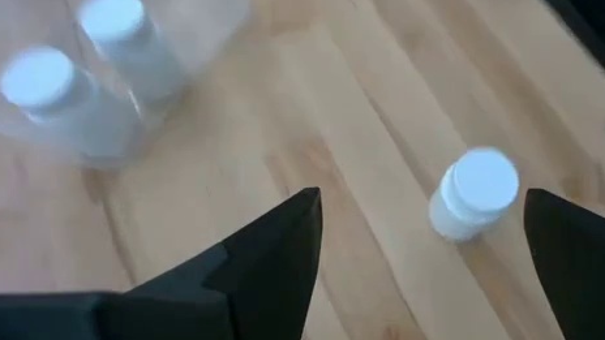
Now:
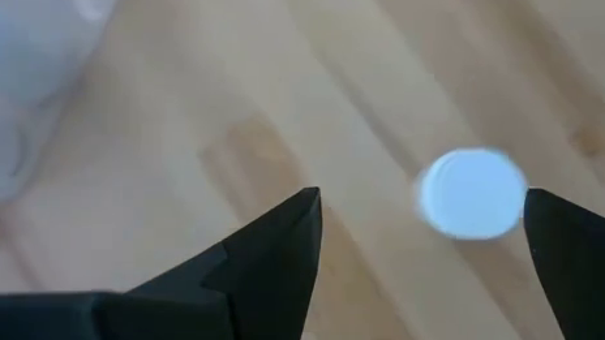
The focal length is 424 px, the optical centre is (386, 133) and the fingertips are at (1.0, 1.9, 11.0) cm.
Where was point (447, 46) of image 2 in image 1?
[465, 104]
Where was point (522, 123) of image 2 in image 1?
[521, 166]
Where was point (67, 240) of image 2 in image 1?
[149, 207]
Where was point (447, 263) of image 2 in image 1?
[452, 268]
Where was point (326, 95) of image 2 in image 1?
[369, 127]
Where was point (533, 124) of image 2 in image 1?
[530, 168]
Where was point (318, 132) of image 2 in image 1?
[360, 153]
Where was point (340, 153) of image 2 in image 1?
[375, 170]
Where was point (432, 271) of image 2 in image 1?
[439, 273]
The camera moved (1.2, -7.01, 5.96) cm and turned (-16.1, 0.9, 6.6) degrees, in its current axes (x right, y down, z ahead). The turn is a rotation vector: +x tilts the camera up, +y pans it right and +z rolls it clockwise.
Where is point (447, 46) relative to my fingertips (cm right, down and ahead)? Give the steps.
Same point in image 1: (465, 104)
Lens distortion: small
Without the rotation = (465, 104) rotated by (16.1, -0.9, -6.6) degrees = (452, -30)
Shift in y = -30 − 46 = -76 px
Pixels from centre = -30 − 133 = -163 px
Depth = (focal length × move down − pixels from centre × move ahead) ÷ shift = (424 × (-7.01) − (-163) × 5.96) ÷ (-76) = (-2972.24 − (-971.48)) ÷ (-76) = -2000.76 ÷ (-76) = 26.3 cm
Right of the camera = (x − centre x) × depth ÷ focal length = (447 − 386) × 26.3 ÷ 424 = 3.8 cm
Down from the camera = (y − centre y) × depth ÷ focal length = (46 − 133) × 26.3 ÷ 424 = -5.4 cm
Offset = (right, down, depth) − fingertips = (3.8, -5.4, 26.3) − (1.0, 1.9, 11.0) = (2.8, -7.3, 15.3) cm
If I closed now, would that point be between the fingertips? no
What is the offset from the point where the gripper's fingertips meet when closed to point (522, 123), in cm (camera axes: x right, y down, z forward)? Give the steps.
Same point in image 1: (521, 166)
Lens distortion: small
Without the rotation = (521, 166) rotated by (16.1, -0.9, -6.6) degrees = (513, 30)
Shift in y = 30 − 123 = -93 px
Pixels from centre = 30 − 133 = -103 px
Depth = (focal length × move down − pixels from centre × move ahead) ÷ shift = (424 × (-7.01) − (-103) × 5.96) ÷ (-93) = (-2972.24 − (-613.88)) ÷ (-93) = -2358.36 ÷ (-93) = 25.4 cm
Right of the camera = (x − centre x) × depth ÷ focal length = (522 − 386) × 25.4 ÷ 424 = 8.1 cm
Down from the camera = (y − centre y) × depth ÷ focal length = (123 − 133) × 25.4 ÷ 424 = -0.6 cm
Offset = (right, down, depth) − fingertips = (8.1, -0.6, 25.4) − (1.0, 1.9, 11.0) = (7.1, -2.5, 14.4) cm
If I closed now, would that point be between the fingertips? no
